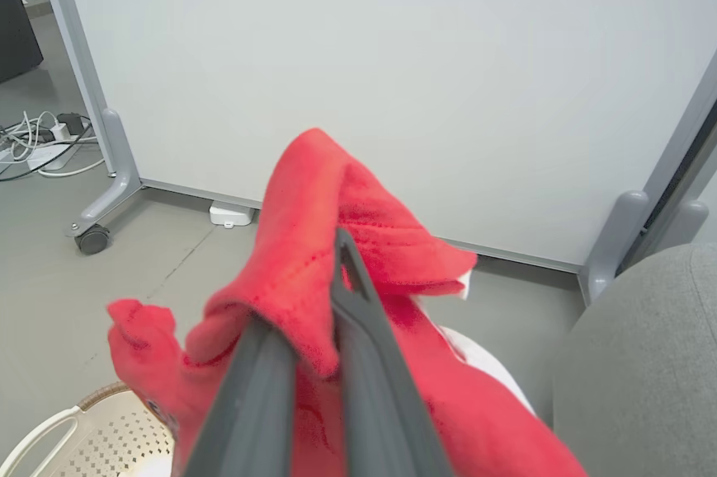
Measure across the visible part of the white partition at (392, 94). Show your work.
Real size: about 96.4 cm
Endpoints: (105, 94), (692, 94)
Apparent size = 692 - 105 = 587 px
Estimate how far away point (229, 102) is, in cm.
71.9
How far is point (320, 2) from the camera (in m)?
0.569
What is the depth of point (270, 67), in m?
0.655
